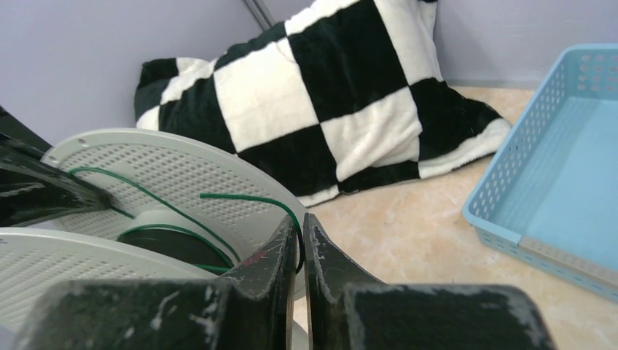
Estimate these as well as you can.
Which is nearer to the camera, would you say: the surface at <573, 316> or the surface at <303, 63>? The surface at <573, 316>.
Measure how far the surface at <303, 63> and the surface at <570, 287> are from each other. Around 17.3 inches.
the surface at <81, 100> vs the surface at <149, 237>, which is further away The surface at <81, 100>.
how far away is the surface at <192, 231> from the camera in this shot Around 7.5 inches.
